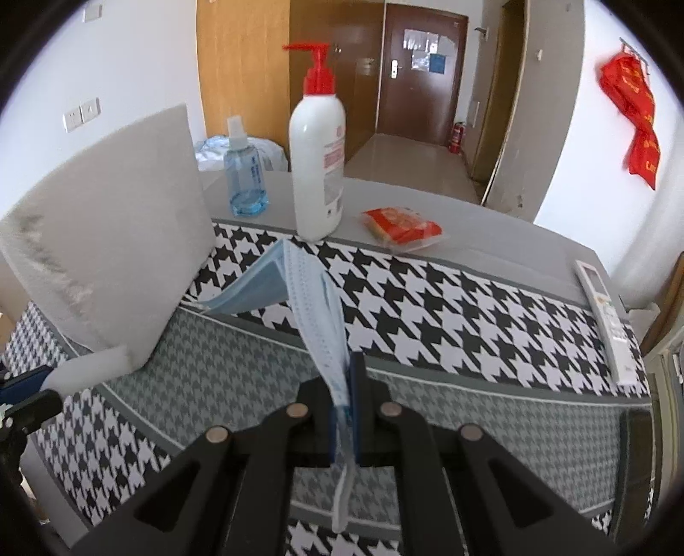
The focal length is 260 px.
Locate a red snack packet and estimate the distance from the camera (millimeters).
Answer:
(402, 226), 255 millimeters

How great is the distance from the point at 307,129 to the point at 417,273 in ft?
0.537

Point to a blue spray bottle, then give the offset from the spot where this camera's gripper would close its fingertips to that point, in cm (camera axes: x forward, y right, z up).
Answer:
[246, 170], offset (13.6, -11.3, 17.5)

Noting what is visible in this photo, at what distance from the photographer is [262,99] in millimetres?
1020

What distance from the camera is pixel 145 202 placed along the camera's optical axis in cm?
14.2

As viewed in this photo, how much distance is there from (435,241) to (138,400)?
312 mm

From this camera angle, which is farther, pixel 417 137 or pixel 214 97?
pixel 417 137

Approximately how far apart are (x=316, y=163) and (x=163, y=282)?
0.544 ft

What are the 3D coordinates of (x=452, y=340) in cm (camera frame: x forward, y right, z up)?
(19.5, 8.8, -4.0)

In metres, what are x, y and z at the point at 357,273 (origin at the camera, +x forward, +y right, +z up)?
(0.242, 0.014, 0.017)

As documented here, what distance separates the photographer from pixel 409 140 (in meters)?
3.030

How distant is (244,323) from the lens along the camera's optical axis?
0.200 metres

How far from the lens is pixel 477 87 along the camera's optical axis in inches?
79.91

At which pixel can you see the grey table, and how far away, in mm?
(492, 240), 290 mm

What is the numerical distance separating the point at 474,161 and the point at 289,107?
2000 mm

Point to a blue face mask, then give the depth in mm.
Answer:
[299,294], 121 mm

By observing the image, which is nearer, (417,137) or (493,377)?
(493,377)

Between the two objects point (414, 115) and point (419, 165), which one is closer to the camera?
point (419, 165)

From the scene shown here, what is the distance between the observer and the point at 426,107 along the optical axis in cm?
268.7

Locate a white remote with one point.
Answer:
(605, 316)

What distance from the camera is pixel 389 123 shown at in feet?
9.843

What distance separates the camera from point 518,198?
1162mm
